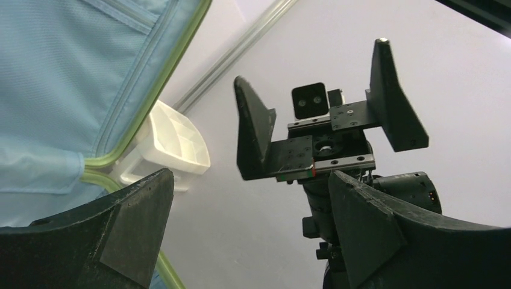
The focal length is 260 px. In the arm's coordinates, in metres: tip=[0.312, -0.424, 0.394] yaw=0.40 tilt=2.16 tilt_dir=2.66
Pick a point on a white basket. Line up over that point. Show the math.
White basket: pixel (167, 146)
Spot straight below the gripper: (251, 177)
Offset right in the picture ~ -0.143 m
Offset up in the picture ~ 0.394 m
Picture right, in the arm's axes = (cos(yaw), sin(yaw)) = (cos(0.40), sin(0.40)) = (0.921, 0.389)
Picture up, in the arm's axes = (-sin(yaw), cos(yaw)) = (-0.389, 0.921)
Move = offset right * picture right + offset up * picture up = -0.143 * (0.921, 0.389) + 0.394 * (-0.389, 0.921) = (-0.285, 0.307) m
Target = tip + move = (0.312, -0.424) + (-0.285, 0.307) = (0.027, -0.117) m
Length of the move = sqrt((-0.285)**2 + 0.307**2) = 0.419 m
Lined up before moving (within 0.02 m)? 0.419 >= 0.02, so no
